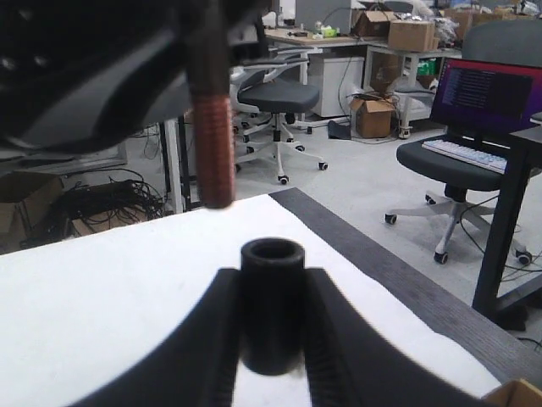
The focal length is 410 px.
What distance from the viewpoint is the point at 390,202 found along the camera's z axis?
7.638 feet

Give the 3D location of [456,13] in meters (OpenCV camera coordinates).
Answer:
(1.510, -1.386, 3.407)

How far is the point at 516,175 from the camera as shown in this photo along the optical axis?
1.210 metres

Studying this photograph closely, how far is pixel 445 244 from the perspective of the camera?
1.839 meters

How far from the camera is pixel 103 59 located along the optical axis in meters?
0.101

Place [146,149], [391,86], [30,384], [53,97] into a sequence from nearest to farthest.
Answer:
[53,97]
[30,384]
[146,149]
[391,86]

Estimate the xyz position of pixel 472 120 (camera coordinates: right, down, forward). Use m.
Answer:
(0.911, -0.288, 1.891)

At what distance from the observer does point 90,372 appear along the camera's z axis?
0.437 m

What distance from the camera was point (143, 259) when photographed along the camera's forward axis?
0.620 m

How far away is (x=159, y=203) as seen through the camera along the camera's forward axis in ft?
6.798

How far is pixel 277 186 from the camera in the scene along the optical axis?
99.19 inches

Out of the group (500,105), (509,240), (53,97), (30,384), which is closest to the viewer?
(53,97)

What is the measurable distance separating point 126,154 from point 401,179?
1.831 m

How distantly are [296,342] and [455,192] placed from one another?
199.0cm

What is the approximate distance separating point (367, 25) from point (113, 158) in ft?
7.391

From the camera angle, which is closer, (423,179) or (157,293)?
(157,293)

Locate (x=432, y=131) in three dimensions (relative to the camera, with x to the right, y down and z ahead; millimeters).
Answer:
(1336, -438, 3461)

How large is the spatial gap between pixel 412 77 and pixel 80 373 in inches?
128.15

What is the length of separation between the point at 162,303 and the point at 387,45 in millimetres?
3215

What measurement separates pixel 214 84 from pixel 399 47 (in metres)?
3.399

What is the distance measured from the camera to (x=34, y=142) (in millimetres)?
115

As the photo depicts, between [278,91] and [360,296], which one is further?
[278,91]

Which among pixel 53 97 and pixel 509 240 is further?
pixel 509 240
